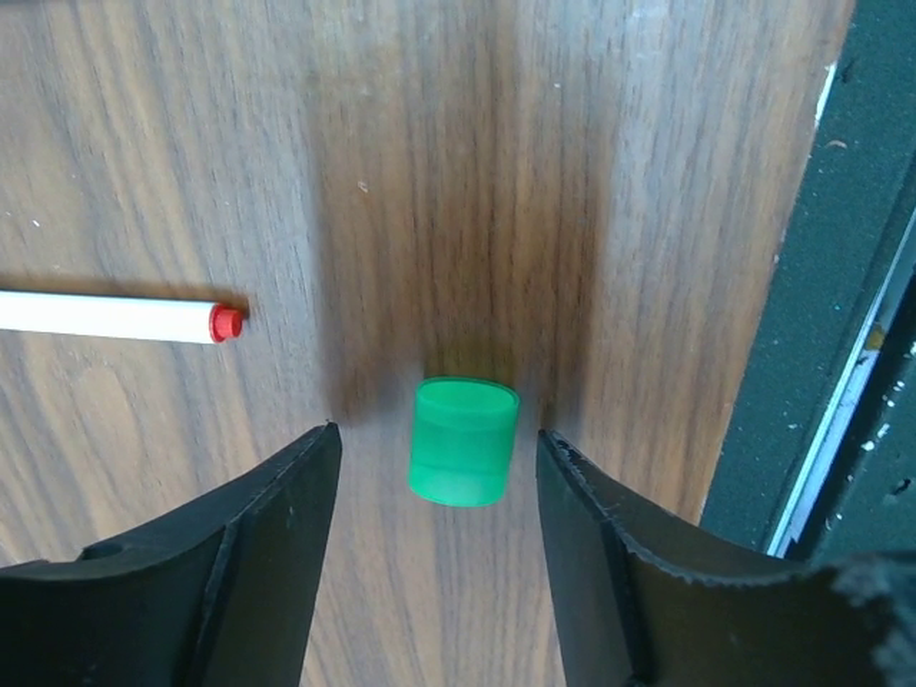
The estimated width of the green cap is 25 mm.
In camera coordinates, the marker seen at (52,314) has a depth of 135 mm.
